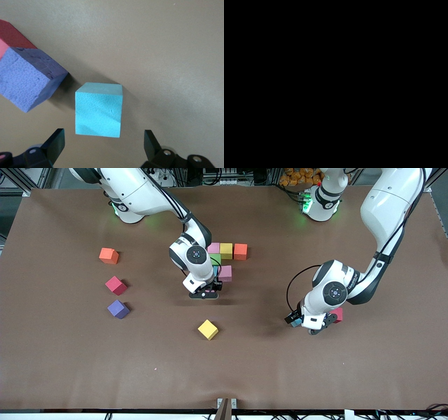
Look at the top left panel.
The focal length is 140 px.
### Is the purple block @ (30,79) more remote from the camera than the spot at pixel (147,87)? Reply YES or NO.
NO

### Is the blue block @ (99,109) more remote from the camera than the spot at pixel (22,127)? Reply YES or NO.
NO

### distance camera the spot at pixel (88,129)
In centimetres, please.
17.8 centimetres

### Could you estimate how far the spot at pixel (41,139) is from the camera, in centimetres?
25.4 centimetres

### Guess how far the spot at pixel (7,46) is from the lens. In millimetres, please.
160 millimetres

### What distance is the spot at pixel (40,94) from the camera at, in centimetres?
17.4 centimetres

